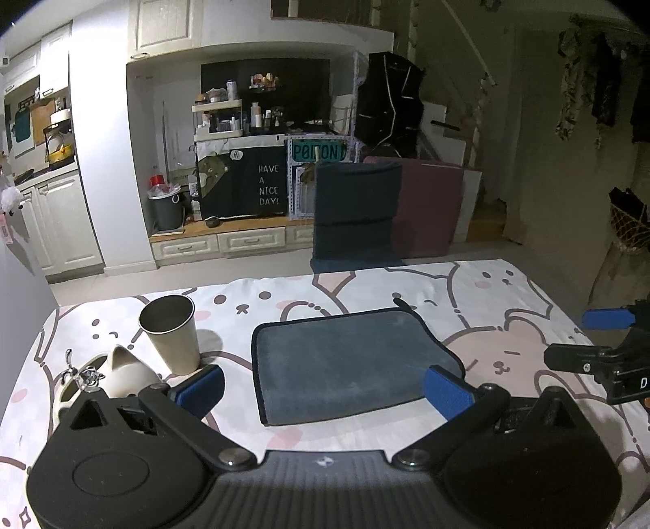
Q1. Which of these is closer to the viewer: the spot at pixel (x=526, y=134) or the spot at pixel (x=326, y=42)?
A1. The spot at pixel (x=326, y=42)

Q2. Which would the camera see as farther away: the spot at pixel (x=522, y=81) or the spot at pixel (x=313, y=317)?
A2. The spot at pixel (x=522, y=81)

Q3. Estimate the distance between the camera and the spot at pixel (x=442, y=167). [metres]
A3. 1.84m

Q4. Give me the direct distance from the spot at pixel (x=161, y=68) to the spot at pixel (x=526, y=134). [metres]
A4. 3.24m

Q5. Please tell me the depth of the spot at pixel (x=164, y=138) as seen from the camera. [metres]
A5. 1.86m

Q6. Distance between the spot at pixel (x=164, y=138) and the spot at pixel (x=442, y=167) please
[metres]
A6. 2.06m

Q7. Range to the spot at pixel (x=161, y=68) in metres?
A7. 1.51m

